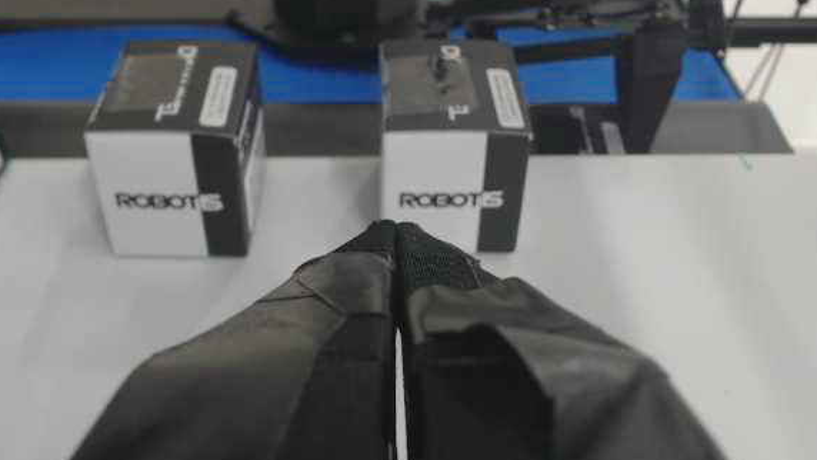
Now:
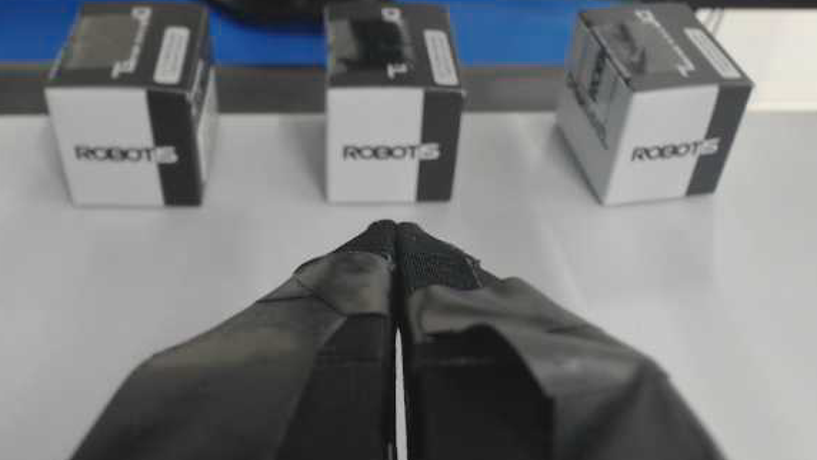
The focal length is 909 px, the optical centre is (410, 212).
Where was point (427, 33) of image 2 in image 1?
[490, 72]
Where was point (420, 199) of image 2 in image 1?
[481, 249]
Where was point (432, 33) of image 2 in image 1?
[495, 72]
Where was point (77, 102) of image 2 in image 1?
[119, 146]
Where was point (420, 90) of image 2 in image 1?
[483, 133]
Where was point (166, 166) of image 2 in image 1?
[211, 214]
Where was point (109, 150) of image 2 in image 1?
[151, 197]
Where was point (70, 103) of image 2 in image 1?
[111, 148]
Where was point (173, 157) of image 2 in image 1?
[219, 205]
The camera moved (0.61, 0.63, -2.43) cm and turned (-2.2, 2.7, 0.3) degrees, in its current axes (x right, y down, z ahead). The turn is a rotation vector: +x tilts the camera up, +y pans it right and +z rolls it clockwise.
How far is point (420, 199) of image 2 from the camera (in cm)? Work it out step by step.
Match in image 1: (481, 249)
Lens distortion: small
Corrected for the turn = (481, 249) rotated by (2.2, -2.7, -0.3) degrees = (438, 214)
Parallax in x = 438 − 420 = 18 px
Pixels from centre = 438 − 410 = 28 px
Depth = (focal length × move right − pixels from centre × move ahead) ÷ parallax = (909 × 0.61 − 28 × (-2.43)) ÷ 18 = (554.49 − (-68.04)) ÷ 18 = 622.53 ÷ 18 = 34.6 cm
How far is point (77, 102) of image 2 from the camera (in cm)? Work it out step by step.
Match in image 1: (119, 146)
Lens distortion: small
Corrected for the turn = (119, 146) rotated by (2.2, -2.7, -0.3) degrees = (69, 111)
Parallax in y = 111 − 102 = 9 px, too small to triangulate
Estimated depth ≈ 30.7 cm
